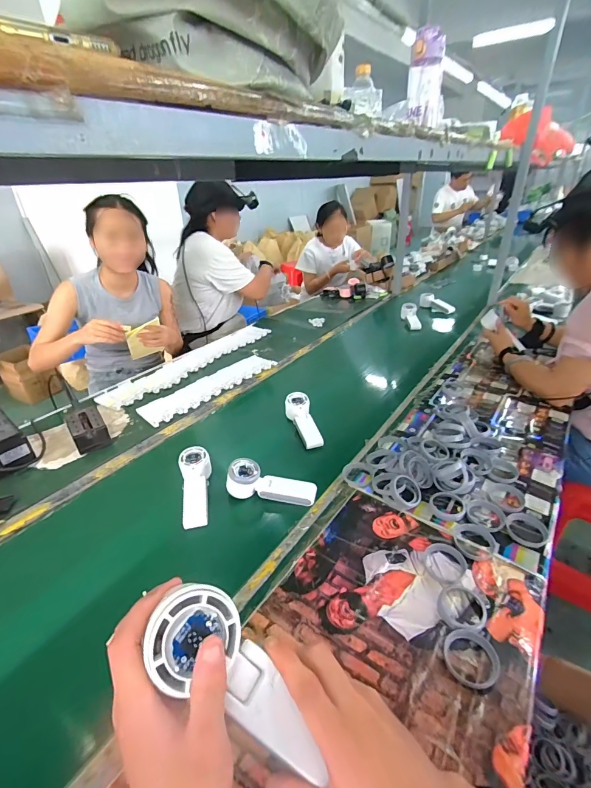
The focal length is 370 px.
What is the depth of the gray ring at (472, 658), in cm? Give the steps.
Edge pixels: (472, 630), (472, 689)
Physical size: about 7.1 cm
Size in pixels = 689 - 630 = 59 px
Depth = focal length * physical size / size in pixels = 370 * 7.1 / 59 = 44.5 cm
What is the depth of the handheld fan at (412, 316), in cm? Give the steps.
Edge pixels: (406, 302), (413, 331)
Physical size: about 11.4 cm
Size in pixels = sqrt((413 - 406)^2 + (331 - 302)^2) = 30 px
Depth = focal length * physical size / size in pixels = 370 * 11.4 / 30 = 140.6 cm
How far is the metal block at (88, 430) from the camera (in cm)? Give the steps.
Edge pixels: (79, 406), (97, 449)
Physical size: about 10.7 cm
Size in pixels = sqrt((97 - 79)^2 + (449 - 406)^2) = 47 px
Depth = focal length * physical size / size in pixels = 370 * 10.7 / 47 = 84.2 cm
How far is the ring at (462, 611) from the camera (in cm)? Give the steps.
Edge pixels: (437, 608), (487, 608)
Physical size: about 6.7 cm
Size in pixels = 487 - 437 = 50 px
Depth = focal length * physical size / size in pixels = 370 * 6.7 / 50 = 49.6 cm
